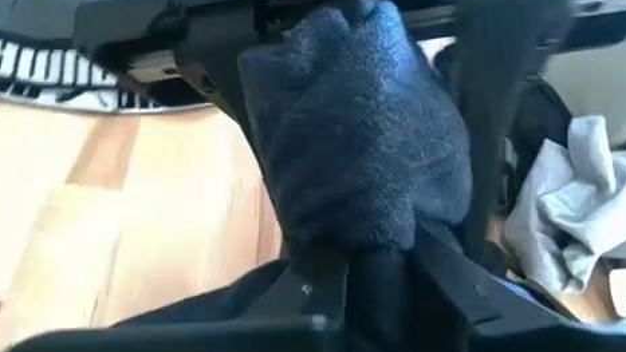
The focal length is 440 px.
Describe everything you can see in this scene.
A dark, bunched-up fuzzy cloth fills the middle of the view, between the black parts of a gripper. Below is a light wooden floor, with a slatted, light-coloured object at the upper left. On the right is a crumpled pale grey or white cloth, with more dark material near it.
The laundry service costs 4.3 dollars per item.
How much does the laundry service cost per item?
The laundry service costs 4.3 dollars per item.
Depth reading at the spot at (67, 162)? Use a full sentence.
The range from the camera to the spot at (67, 162) is 27.4cm.
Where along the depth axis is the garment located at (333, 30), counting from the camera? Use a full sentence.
In this image, the depth of the garment located at (333, 30) is roughly 9.2cm.
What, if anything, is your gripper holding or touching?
My gripper is holding a bunched-up piece of dark, fuzzy fabric.
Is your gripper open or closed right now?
It is closed around something, though not fully shut because the material is between its jaws.
